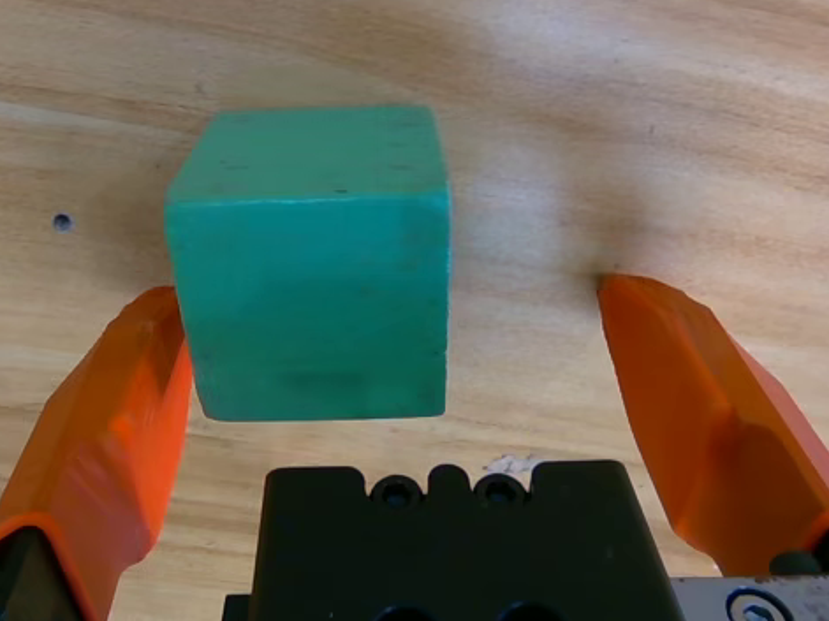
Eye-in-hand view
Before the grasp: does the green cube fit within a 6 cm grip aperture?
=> Yes.
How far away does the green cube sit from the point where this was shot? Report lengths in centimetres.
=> 9.9
